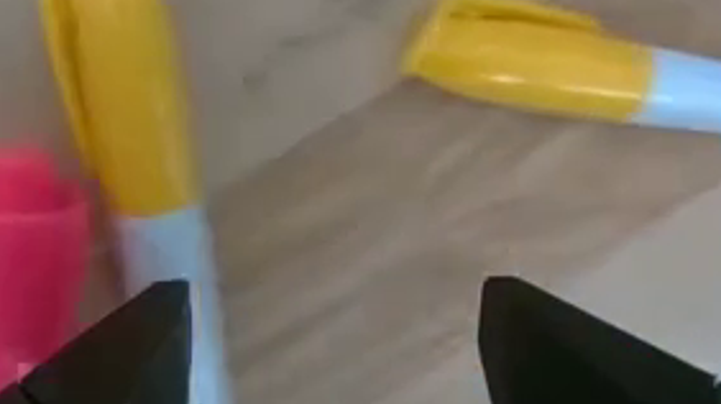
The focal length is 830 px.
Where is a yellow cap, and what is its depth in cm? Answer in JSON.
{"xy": [106, 24], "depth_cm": 10.1}
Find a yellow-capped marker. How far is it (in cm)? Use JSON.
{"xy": [527, 54], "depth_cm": 11.8}
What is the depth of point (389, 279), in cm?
13.1
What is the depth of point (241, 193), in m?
0.12
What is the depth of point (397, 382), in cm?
13.7
